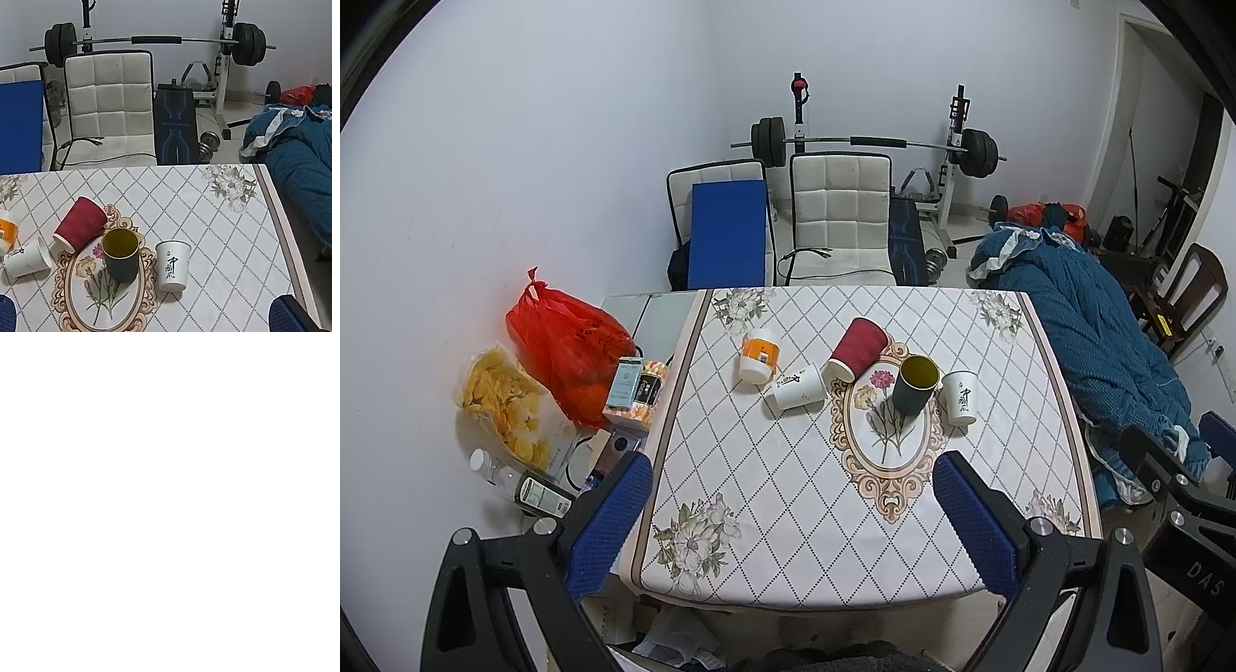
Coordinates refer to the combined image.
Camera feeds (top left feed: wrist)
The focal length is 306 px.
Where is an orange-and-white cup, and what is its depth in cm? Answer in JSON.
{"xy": [0, 233], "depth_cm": 61.2}
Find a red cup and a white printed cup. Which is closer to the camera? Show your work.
Red cup: pixel (79, 224), depth ≈ 62.7 cm
White printed cup: pixel (172, 265), depth ≈ 56.2 cm
Compare the depths: 56.2 < 62.7
Closer to the camera: white printed cup
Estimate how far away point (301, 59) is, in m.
2.134
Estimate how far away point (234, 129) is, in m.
2.211
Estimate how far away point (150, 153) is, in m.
1.345
